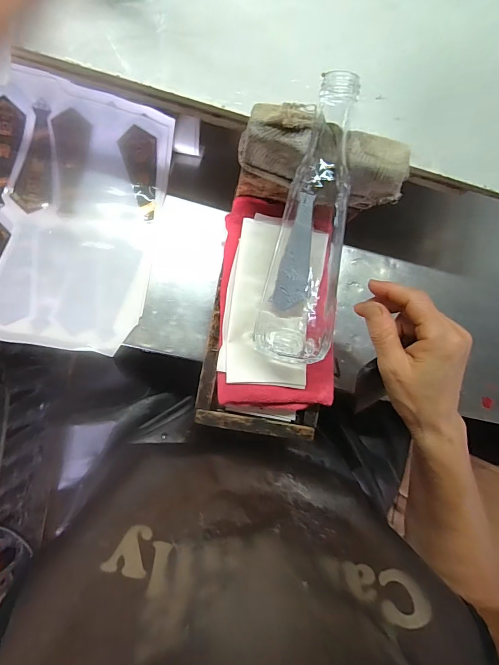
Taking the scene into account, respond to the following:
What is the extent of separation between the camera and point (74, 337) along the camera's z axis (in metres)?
0.373

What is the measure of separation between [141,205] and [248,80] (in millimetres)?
159

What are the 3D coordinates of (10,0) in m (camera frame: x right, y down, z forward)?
(-0.159, -0.221, 0.251)

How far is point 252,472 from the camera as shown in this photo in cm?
32.2

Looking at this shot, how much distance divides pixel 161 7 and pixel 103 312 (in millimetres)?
259

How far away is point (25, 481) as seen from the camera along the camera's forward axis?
0.839m

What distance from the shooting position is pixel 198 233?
1.335ft

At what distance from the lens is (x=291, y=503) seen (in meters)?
0.303

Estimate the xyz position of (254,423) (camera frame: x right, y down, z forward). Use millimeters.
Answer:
(5, 89, 366)

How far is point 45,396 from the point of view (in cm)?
82.8

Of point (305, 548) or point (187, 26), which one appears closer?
point (305, 548)

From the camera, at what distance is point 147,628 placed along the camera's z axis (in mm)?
189

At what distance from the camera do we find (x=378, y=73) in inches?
12.17

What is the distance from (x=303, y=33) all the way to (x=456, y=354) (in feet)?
0.931

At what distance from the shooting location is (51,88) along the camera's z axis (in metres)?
0.368

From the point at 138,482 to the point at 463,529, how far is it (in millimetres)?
285

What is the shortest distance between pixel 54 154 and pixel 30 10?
126 millimetres

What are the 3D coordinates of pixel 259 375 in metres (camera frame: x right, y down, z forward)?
(0.009, 0.040, 0.350)

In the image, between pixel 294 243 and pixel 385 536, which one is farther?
pixel 294 243

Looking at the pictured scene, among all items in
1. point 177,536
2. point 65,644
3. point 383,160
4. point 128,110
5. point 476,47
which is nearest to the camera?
point 65,644

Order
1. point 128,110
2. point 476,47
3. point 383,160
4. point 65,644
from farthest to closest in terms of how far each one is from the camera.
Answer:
point 128,110, point 476,47, point 383,160, point 65,644

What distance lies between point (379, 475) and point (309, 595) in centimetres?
37.6
